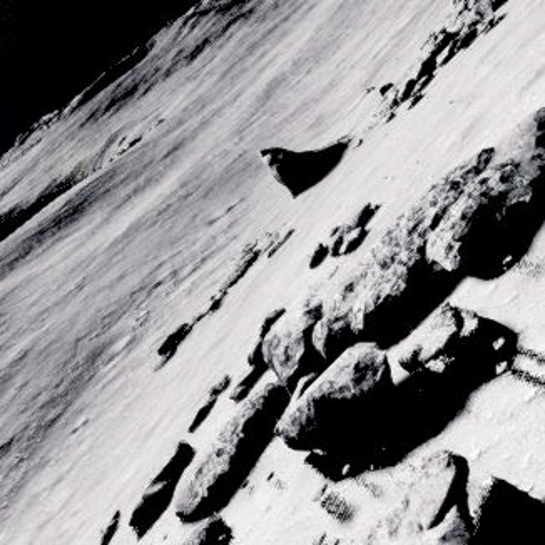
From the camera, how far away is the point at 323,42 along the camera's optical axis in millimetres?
49018

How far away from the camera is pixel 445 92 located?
1163 cm

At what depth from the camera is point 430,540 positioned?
2.46 meters

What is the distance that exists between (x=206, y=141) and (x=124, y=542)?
48.6m

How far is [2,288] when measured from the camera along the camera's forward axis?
48300mm

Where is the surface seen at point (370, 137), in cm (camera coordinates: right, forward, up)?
(279, 1635, 407)

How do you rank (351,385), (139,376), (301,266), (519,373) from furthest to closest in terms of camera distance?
1. (139,376)
2. (301,266)
3. (351,385)
4. (519,373)

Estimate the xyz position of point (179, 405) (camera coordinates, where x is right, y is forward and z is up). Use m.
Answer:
(-2.11, 11.96, -2.87)

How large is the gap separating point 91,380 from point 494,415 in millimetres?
20194

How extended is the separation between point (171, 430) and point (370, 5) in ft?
147

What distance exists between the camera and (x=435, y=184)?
220 inches

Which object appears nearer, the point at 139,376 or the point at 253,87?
the point at 139,376

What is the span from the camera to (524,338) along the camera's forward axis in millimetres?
3500

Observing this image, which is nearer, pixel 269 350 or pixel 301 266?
pixel 269 350

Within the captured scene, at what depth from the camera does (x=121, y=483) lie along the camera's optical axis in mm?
11302

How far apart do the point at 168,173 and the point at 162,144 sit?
19.1 m

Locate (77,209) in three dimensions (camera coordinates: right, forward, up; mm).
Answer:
(-24776, 64207, 7974)

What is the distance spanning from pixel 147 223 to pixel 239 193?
864 cm

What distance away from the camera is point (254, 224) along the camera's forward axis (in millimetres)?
22367

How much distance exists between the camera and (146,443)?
11940 mm

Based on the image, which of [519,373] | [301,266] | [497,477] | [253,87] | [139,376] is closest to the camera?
[497,477]

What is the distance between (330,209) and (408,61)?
13.3 m

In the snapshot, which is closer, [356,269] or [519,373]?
[519,373]
